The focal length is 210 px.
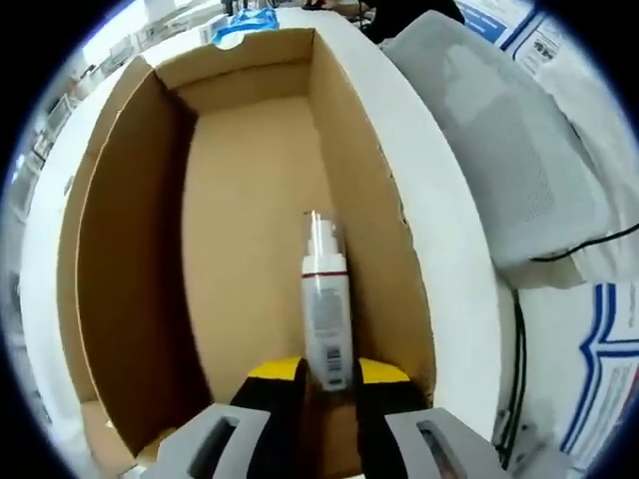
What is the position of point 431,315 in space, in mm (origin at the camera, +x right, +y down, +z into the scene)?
(85, 46, 155)

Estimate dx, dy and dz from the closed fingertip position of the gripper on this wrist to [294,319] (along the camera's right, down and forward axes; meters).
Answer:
(-0.021, -0.010, 0.012)

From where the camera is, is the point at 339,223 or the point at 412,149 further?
the point at 412,149

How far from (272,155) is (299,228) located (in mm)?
70

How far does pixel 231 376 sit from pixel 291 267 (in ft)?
0.30

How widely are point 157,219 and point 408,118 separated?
276 millimetres

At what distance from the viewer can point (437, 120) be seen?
0.726 ft

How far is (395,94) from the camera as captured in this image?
7.99 inches

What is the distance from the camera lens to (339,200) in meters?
0.14

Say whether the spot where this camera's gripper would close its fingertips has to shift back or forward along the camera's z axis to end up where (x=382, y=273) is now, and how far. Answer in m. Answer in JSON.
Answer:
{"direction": "back", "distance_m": 0.026}

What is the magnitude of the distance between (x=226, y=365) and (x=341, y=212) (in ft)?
0.45

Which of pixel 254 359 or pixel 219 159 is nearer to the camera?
pixel 254 359

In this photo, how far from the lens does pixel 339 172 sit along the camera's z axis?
0.13 metres

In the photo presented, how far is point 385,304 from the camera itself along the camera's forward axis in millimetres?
100

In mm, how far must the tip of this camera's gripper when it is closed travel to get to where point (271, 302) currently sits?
44

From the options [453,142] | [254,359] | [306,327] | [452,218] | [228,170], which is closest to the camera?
[306,327]

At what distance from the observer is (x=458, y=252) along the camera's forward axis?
0.17 meters

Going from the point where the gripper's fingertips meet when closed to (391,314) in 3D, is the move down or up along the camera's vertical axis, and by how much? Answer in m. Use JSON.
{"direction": "up", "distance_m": 0.024}

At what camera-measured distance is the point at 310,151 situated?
16.0cm

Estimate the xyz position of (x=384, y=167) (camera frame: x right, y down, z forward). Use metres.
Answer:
(0.023, -0.038, 0.077)

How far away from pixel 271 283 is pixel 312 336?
0.169 feet

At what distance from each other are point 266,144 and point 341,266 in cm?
12.9

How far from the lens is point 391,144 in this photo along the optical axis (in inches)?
7.15

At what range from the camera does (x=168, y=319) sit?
0.12 meters

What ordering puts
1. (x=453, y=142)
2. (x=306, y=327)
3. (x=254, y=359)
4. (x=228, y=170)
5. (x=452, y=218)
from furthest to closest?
(x=453, y=142)
(x=452, y=218)
(x=228, y=170)
(x=254, y=359)
(x=306, y=327)

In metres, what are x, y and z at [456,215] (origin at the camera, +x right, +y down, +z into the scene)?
(0.126, -0.045, 0.177)

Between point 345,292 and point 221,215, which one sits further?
point 221,215
